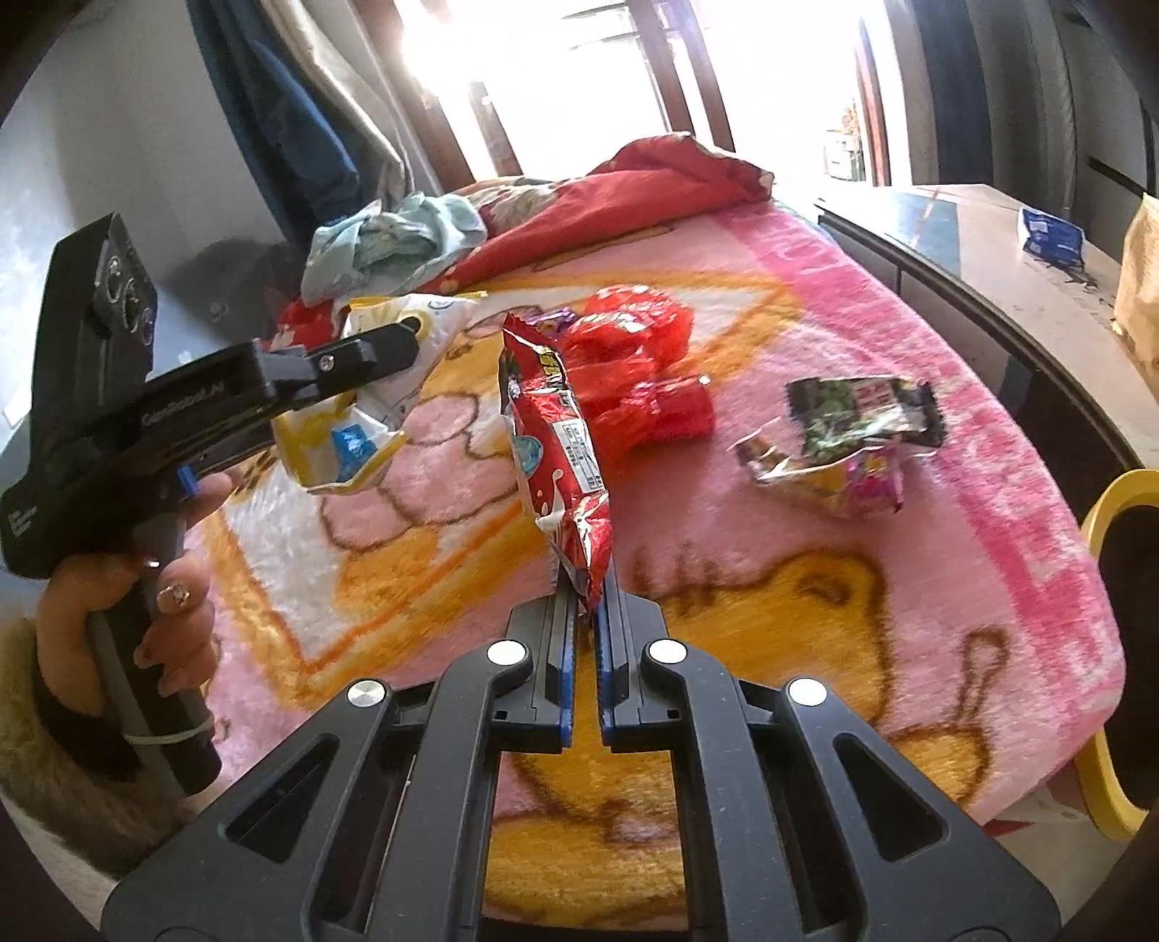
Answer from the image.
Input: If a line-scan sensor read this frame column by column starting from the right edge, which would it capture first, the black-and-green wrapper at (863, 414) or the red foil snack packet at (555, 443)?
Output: the black-and-green wrapper
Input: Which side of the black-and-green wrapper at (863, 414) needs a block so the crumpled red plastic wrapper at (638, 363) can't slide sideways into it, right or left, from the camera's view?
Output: left
